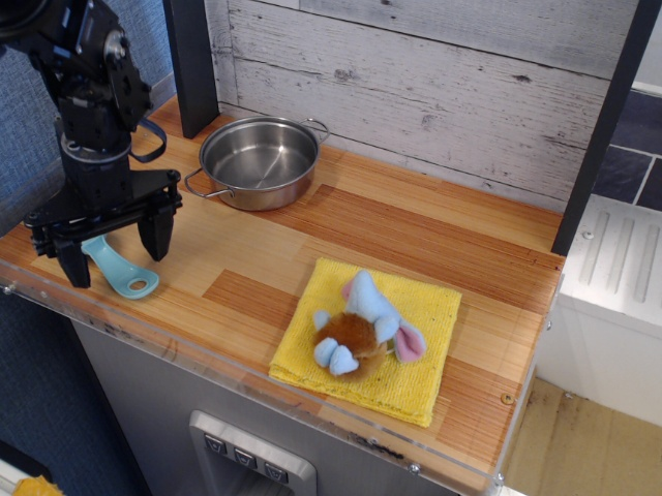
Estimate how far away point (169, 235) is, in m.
0.448
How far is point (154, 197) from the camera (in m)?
0.429
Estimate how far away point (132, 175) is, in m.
0.426
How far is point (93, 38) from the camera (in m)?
0.309
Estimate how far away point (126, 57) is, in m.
0.341
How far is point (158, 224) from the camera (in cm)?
43.5
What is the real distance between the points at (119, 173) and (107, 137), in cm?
3.3
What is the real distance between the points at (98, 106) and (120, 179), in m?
0.058
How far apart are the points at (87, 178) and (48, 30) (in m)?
0.114
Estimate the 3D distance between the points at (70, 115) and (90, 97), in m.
0.017
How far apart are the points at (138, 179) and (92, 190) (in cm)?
4.3
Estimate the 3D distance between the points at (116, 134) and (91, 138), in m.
0.014
